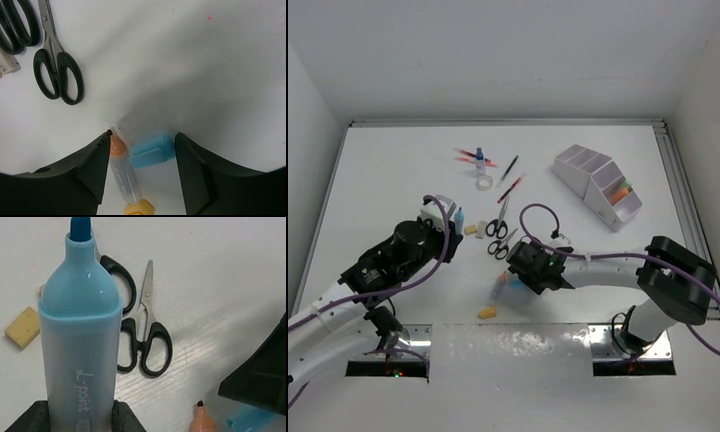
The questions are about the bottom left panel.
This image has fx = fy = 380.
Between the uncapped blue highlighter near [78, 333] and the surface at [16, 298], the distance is 10.3 inches.
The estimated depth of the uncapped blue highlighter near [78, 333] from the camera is 4.1 inches.
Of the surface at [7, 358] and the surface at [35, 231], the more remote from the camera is the surface at [35, 231].
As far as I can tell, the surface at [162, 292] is 14.8 inches from the camera.
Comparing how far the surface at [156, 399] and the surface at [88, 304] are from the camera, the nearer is the surface at [88, 304].
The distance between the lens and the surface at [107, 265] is 14.4 inches.
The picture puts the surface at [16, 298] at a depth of 13.5 inches.
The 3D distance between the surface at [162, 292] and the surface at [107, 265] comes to 2.3 inches.
